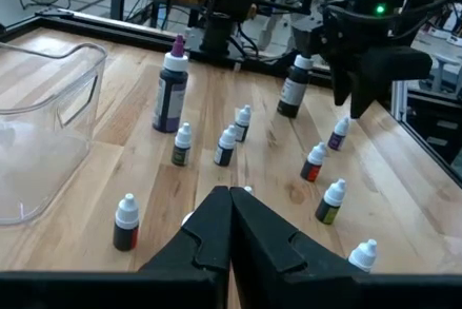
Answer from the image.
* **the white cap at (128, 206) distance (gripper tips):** 15.6 centimeters
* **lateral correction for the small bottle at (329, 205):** right
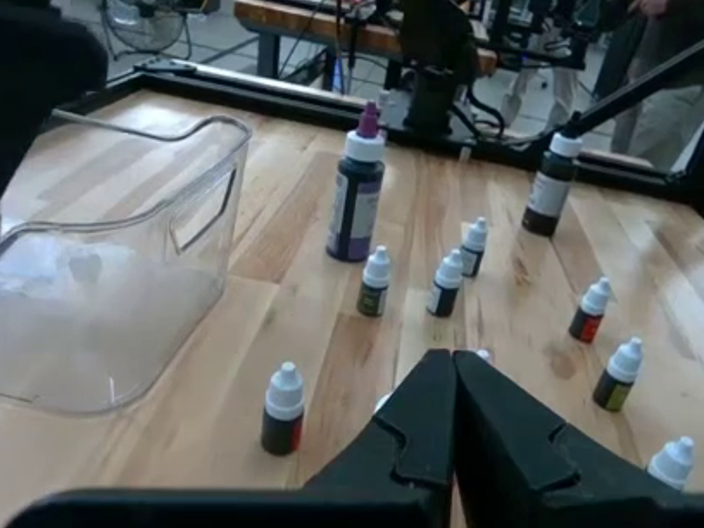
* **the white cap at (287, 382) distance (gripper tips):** 15.7 centimeters
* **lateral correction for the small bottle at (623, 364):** right
